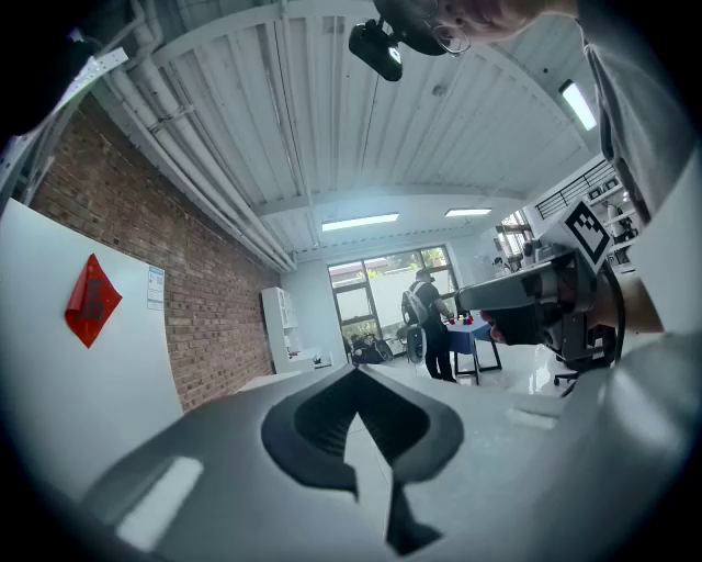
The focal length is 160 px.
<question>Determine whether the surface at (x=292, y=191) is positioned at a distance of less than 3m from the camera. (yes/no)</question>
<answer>Yes.</answer>
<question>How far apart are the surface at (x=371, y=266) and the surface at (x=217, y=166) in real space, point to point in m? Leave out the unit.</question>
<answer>3.64</answer>
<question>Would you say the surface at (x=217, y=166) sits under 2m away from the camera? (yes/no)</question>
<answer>Yes.</answer>
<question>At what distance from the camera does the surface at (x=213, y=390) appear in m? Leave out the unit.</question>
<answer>0.96</answer>
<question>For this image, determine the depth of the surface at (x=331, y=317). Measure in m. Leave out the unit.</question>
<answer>3.53</answer>
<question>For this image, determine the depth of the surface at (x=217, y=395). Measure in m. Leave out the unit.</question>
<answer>0.98</answer>
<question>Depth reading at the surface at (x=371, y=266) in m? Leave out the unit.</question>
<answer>4.18</answer>
